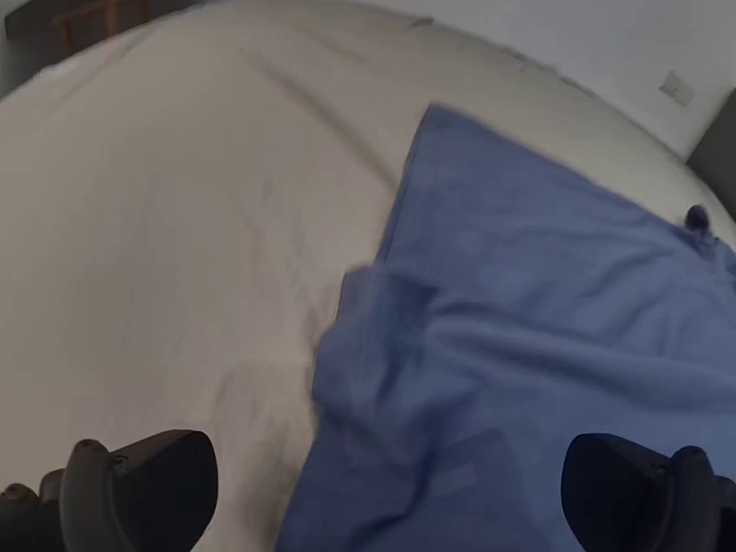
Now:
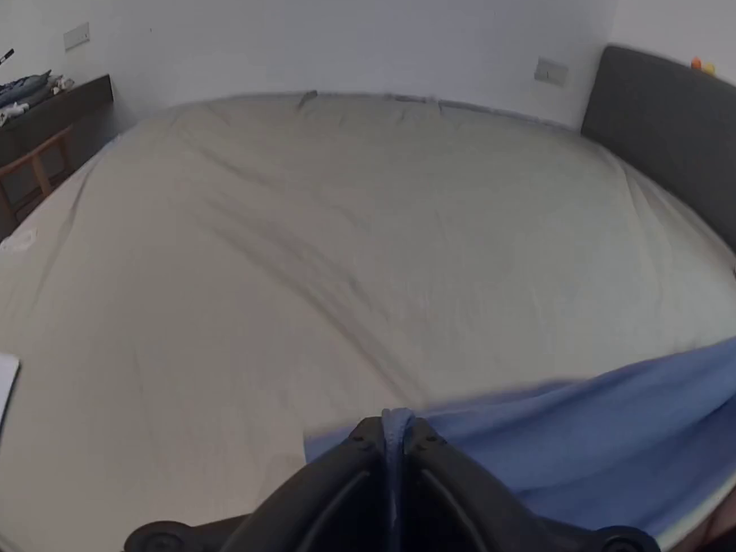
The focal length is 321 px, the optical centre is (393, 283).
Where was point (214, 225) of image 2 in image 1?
[288, 82]
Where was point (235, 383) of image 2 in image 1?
[239, 278]
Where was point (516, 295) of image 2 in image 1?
[656, 295]
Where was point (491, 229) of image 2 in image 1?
[625, 208]
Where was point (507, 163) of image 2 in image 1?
[630, 154]
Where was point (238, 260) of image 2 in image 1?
[308, 120]
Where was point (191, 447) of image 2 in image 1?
[124, 368]
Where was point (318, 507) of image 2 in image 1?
on the gripper
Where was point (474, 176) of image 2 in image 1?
[601, 149]
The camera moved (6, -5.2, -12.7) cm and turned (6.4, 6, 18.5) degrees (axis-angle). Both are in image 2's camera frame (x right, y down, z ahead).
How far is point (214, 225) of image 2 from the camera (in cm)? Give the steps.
Same point in image 1: (288, 82)
Lens distortion: too large to triangulate
Depth by eye ≈ 43.9 cm
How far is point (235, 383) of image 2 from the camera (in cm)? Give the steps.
Same point in image 1: (239, 278)
Lens distortion: too large to triangulate
Depth by eye ≈ 26.7 cm
